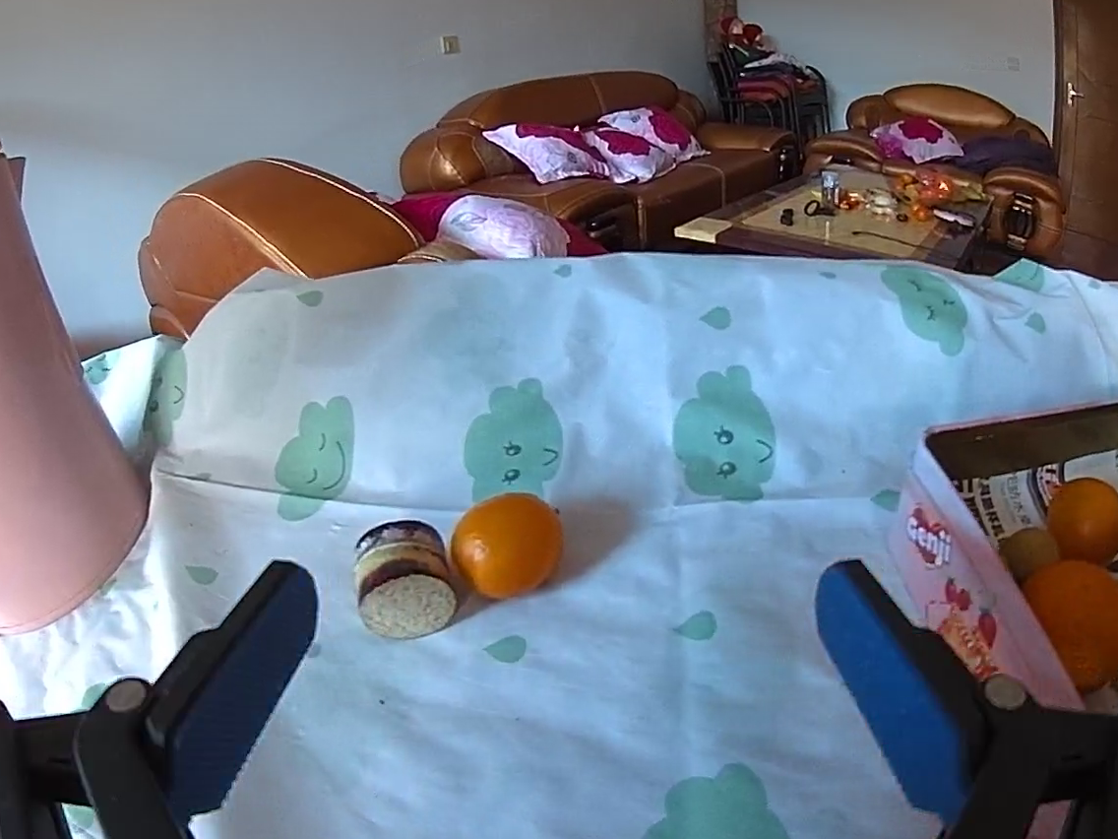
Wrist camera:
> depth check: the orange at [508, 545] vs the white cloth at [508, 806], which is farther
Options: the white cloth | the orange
the orange
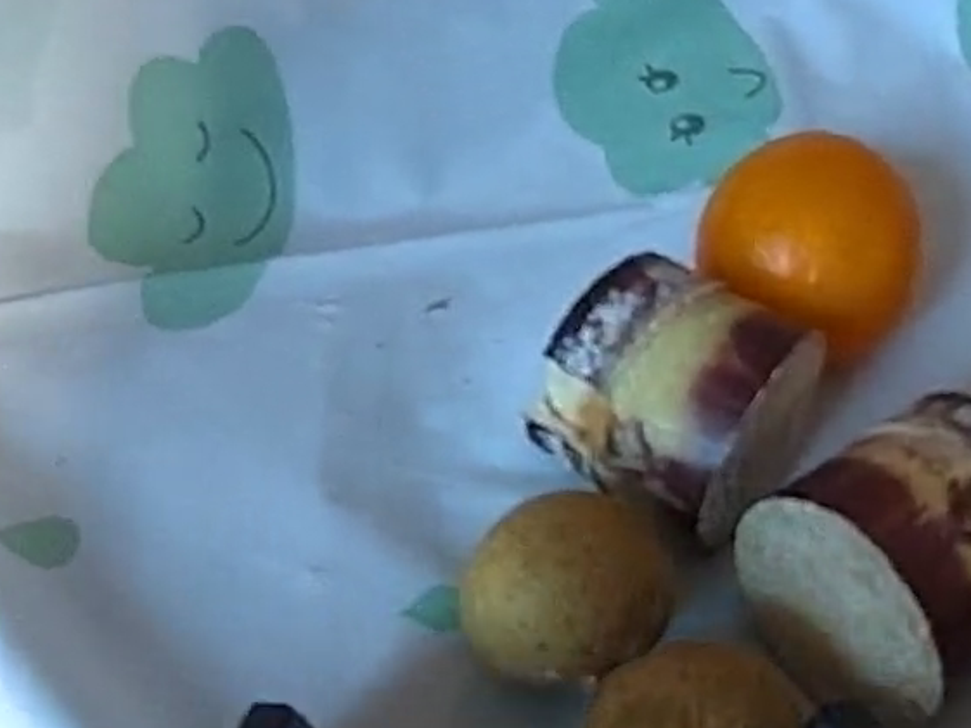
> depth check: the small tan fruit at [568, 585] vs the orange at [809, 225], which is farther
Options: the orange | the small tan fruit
the orange
